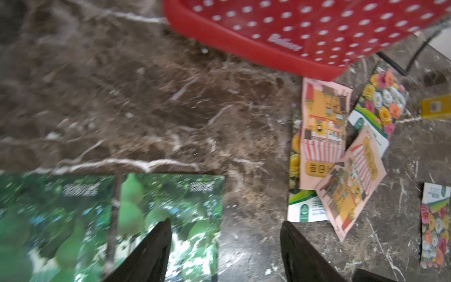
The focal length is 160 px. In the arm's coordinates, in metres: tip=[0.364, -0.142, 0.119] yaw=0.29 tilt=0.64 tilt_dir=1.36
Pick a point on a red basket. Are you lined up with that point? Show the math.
Red basket: pixel (317, 29)
Where the gripper would land, going straight down: (195, 192)
Offset right in the image: about 0.111 m
Offset up in the image: about 0.164 m
Image right, in the arm's axes = (cos(yaw), sin(yaw)) = (cos(0.29), sin(0.29)) = (0.958, 0.286)
Image up, in the arm's axes = (-sin(yaw), cos(yaw)) = (-0.286, 0.958)
Move = offset right * image right + offset up * image up = 0.111 * (0.958, 0.286) + 0.164 * (-0.286, 0.958) = (0.059, 0.189) m
Target = tip + move = (0.364, -0.142) + (0.059, 0.189) = (0.423, 0.047) m
Distance to move = sqrt(0.059^2 + 0.189^2) = 0.198 m
Lined up (within 0.02 m)? 0.198 >= 0.02, so no
